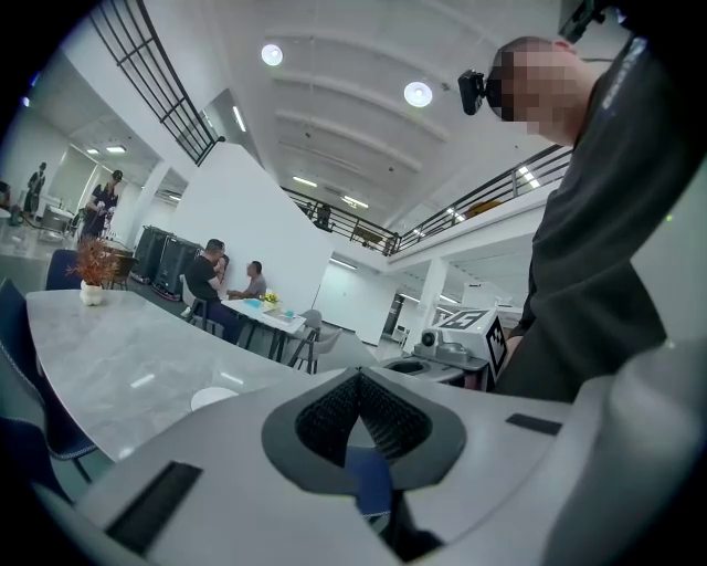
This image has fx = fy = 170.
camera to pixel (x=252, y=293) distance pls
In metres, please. Close to 2.43 meters.
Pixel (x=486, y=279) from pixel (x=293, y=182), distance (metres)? My estimate is 7.08 meters.
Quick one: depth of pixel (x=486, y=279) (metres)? Somewhere near 3.16 meters.
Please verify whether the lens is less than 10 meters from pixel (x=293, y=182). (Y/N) Y.
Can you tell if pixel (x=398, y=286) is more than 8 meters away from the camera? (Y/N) N.
